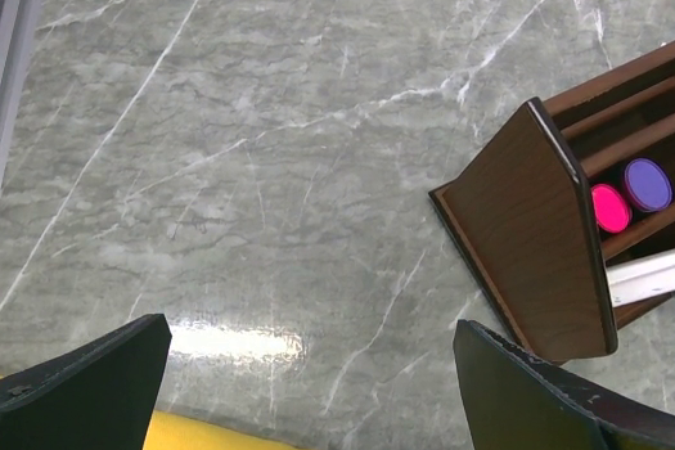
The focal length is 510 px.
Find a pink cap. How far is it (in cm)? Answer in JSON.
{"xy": [611, 210], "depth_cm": 25.3}
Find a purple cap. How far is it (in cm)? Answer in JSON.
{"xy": [649, 184], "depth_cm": 23.3}
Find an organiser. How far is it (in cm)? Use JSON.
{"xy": [534, 243], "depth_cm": 27.7}
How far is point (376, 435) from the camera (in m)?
0.33
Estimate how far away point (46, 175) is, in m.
0.34
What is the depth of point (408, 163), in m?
0.37
